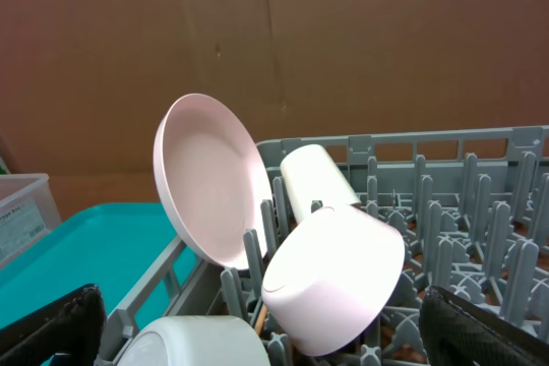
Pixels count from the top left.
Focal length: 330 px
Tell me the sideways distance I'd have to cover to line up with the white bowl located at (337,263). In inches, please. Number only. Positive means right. +1.9
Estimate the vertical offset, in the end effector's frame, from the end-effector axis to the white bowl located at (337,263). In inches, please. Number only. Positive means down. +2.5
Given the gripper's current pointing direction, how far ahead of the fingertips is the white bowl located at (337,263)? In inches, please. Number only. 3.8
